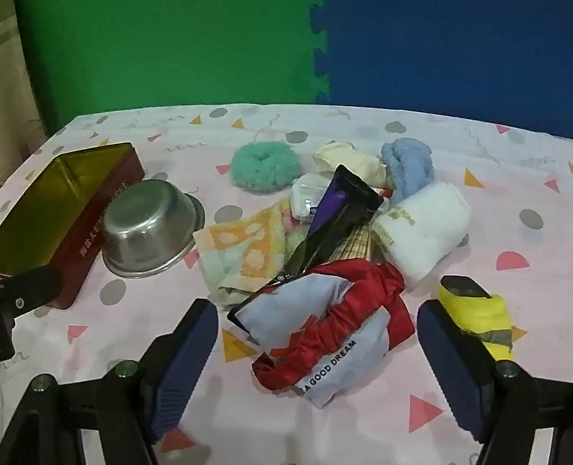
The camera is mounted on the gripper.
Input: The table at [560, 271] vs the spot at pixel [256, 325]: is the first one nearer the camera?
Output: no
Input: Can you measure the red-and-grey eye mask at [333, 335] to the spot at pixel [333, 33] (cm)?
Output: Somewhere around 42.4cm.
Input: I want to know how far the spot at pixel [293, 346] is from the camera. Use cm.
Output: It's about 19.6cm away.
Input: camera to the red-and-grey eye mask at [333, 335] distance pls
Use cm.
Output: Estimated at 20.0cm.
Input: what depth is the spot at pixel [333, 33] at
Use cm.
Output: Looks like 41.6cm.
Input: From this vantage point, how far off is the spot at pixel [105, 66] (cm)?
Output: 56.8cm.
